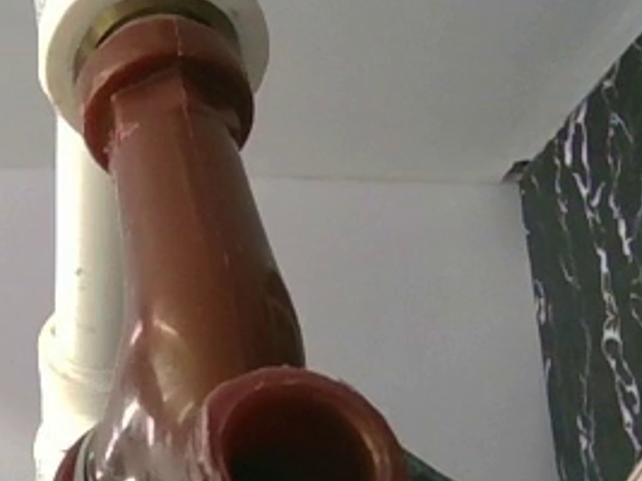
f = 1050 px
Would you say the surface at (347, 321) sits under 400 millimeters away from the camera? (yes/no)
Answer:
No
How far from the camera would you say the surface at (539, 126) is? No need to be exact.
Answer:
938 millimeters
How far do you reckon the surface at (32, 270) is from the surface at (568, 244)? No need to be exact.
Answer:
447 millimeters
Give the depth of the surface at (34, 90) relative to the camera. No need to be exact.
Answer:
832 millimeters
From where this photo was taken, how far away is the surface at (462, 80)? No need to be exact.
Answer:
880 millimeters
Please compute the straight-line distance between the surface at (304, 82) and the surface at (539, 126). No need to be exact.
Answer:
209 millimeters
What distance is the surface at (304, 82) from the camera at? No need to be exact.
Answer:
865 millimeters
